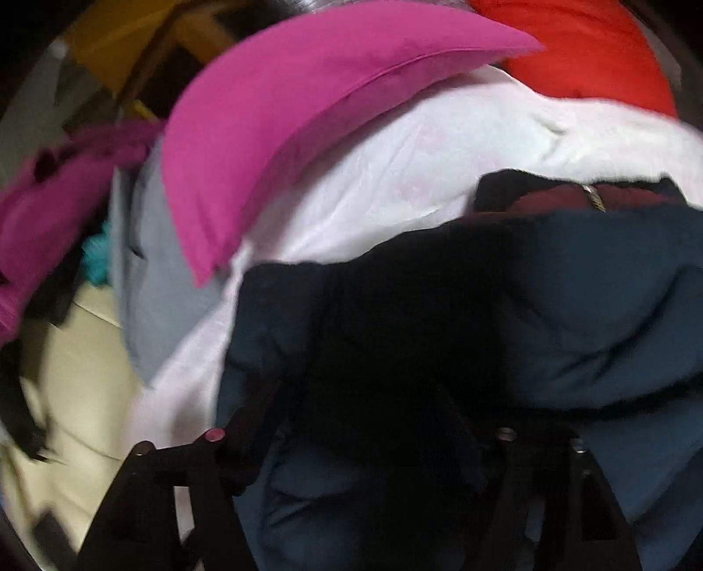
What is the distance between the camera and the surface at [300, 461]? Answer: 10.5 cm
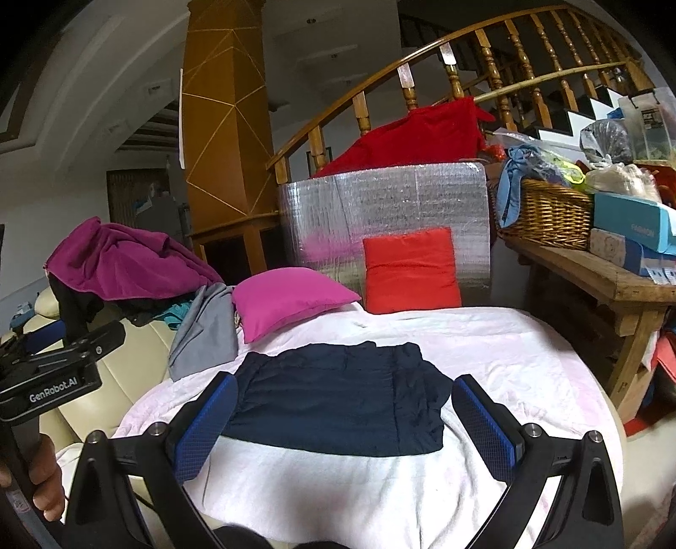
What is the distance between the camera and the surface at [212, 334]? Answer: 83.8 cm
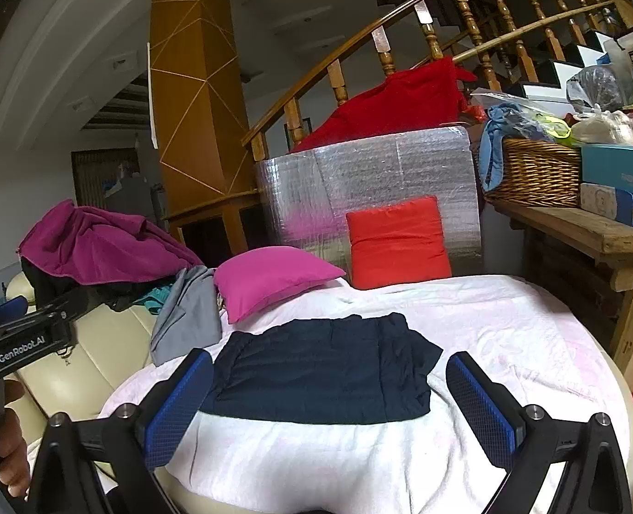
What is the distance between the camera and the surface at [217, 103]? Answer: 113.5 cm
